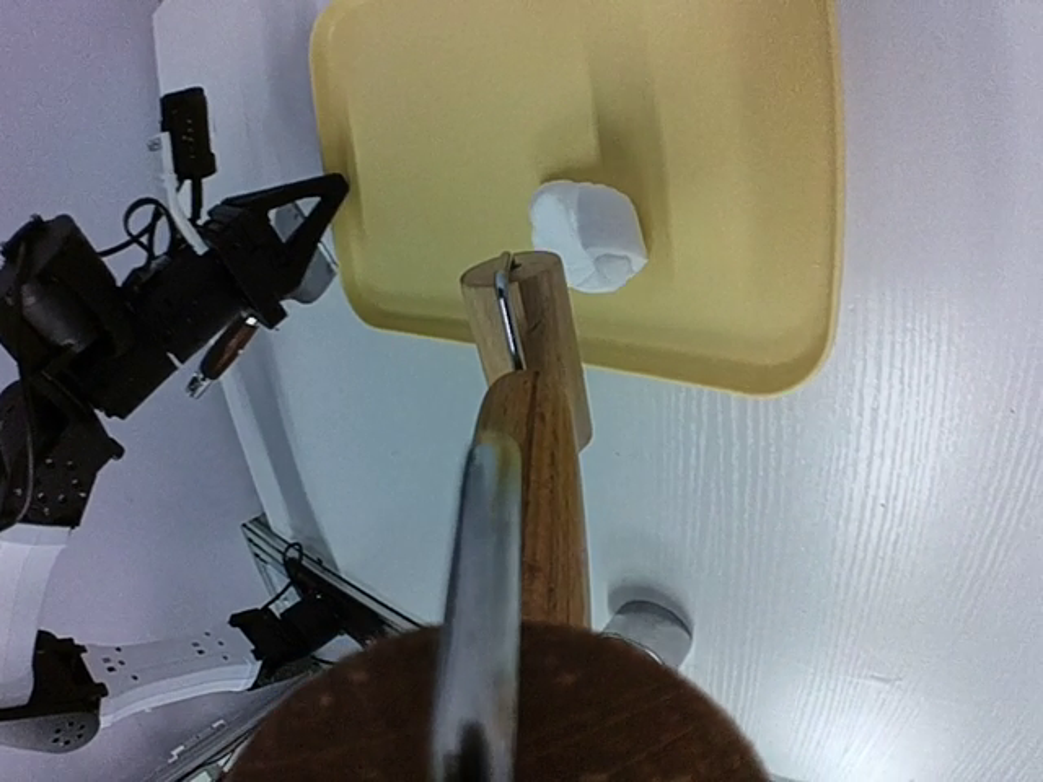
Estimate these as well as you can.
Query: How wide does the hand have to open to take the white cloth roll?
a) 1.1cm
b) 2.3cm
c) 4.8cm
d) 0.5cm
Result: c
